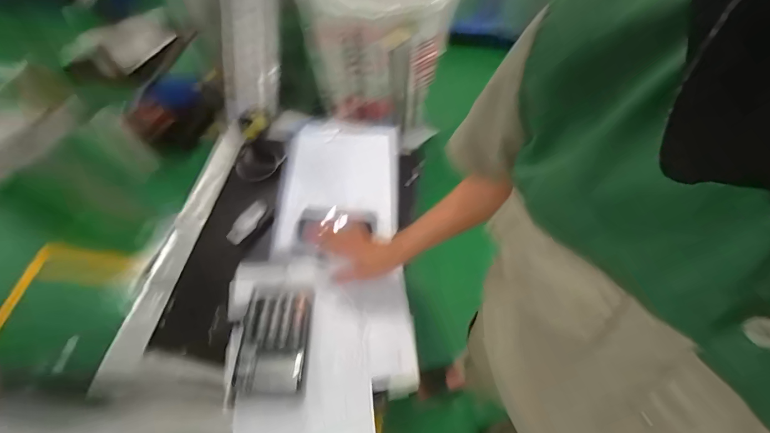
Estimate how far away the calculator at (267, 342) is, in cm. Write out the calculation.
Endpoints: (281, 288), (264, 394)
Real size ≈ 17.6 cm
Apparent size = √((281 - 264)² + (394 - 288)²) = 107 px
Focal length ≈ 360 px
Depth = focal length · real size / apparent size = 360 · 17.6 / 107 = 59.2 cm
